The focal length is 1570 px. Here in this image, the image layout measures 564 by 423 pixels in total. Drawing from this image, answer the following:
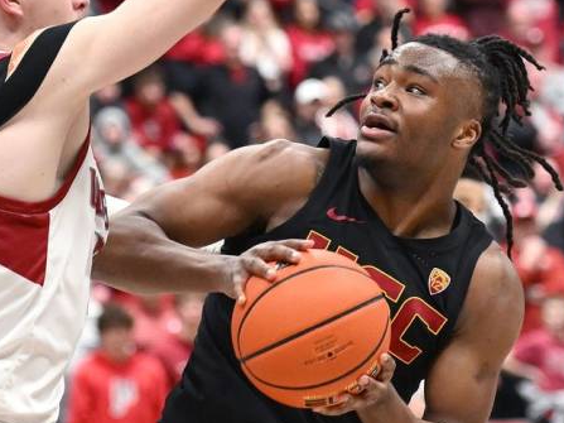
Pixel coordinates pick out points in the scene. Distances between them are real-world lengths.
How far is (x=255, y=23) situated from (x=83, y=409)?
20.5 ft

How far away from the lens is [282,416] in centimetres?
426

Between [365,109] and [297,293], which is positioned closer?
[297,293]

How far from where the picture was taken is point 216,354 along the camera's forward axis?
14.3 ft

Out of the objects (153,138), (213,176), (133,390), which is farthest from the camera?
(153,138)

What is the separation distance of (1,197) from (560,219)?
33.7 ft

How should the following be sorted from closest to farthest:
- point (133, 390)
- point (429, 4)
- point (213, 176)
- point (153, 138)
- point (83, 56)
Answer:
point (83, 56)
point (213, 176)
point (133, 390)
point (153, 138)
point (429, 4)

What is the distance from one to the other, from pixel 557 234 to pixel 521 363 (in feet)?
7.80

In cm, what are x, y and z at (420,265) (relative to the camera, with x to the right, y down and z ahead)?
(38, 15, 438)

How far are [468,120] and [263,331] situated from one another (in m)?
1.09

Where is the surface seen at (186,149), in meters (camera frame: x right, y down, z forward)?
(-0.75, -0.48, 12.26)

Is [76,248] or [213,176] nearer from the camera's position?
[76,248]

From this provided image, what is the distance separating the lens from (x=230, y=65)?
13.8 meters

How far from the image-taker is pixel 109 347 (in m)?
9.24

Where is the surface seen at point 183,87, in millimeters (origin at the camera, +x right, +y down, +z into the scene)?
(-860, -1082, 13745)

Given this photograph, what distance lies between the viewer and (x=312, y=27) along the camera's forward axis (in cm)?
1528

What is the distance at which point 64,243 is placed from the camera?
11.8 feet

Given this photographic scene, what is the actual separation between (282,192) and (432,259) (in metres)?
0.47

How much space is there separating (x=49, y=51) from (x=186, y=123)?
9.87 m

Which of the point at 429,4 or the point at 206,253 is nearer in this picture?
the point at 206,253

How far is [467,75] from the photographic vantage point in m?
4.49

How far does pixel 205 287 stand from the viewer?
3.93 m

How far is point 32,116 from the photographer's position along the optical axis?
3.45 meters
